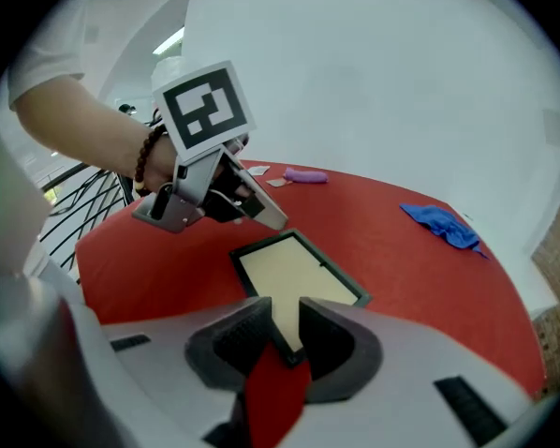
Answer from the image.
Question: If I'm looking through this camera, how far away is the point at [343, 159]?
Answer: Around 59.1 cm.

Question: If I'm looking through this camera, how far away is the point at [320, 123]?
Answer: Around 54.1 cm.

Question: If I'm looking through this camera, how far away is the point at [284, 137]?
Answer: Around 62.9 cm.

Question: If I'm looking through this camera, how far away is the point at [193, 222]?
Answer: Around 15.8 cm.

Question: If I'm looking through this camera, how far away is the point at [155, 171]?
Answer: Around 11.6 cm.

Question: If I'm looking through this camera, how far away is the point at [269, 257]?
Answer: Around 18.9 cm.

